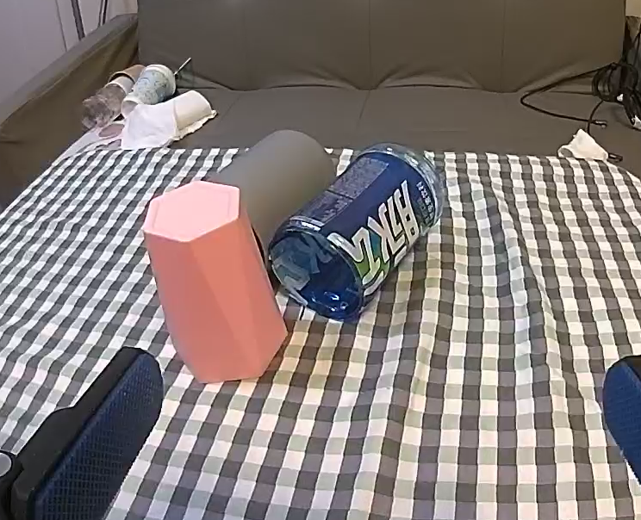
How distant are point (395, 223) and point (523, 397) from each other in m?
0.122

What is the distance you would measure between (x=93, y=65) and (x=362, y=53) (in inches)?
24.17

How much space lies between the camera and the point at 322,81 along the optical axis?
1141 mm

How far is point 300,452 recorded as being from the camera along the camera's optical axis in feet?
0.811

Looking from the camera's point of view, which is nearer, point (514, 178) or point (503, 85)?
point (514, 178)

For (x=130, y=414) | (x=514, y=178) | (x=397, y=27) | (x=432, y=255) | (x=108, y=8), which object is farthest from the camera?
(x=108, y=8)

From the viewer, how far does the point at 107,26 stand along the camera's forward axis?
1.162 metres

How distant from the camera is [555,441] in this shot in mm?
231

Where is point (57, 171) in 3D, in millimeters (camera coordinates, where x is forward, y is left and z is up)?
(501, 277, 84)

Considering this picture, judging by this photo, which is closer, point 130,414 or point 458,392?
point 130,414

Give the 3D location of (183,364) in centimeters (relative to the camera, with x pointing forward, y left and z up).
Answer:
(29.8, 8.0, -6.1)

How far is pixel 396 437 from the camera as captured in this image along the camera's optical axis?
9.70 inches

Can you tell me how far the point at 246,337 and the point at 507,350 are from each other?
0.144 m

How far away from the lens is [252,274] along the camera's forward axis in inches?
10.33

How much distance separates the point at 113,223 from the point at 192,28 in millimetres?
896

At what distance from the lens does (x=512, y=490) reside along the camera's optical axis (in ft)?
0.714

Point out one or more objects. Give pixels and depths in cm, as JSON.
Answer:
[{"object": "grey sofa", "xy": [376, 1], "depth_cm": 103.2}, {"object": "pink cup", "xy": [214, 282], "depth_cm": 24.7}, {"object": "table", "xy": [472, 442], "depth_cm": 24.1}, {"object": "grey cup", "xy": [277, 183], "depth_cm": 33.1}, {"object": "blue bottle", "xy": [357, 231], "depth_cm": 28.3}]

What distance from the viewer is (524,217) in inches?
14.84
